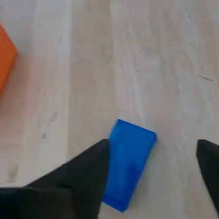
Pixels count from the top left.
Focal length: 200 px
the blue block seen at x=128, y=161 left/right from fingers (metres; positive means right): -0.015
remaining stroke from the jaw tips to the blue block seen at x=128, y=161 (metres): 0.027
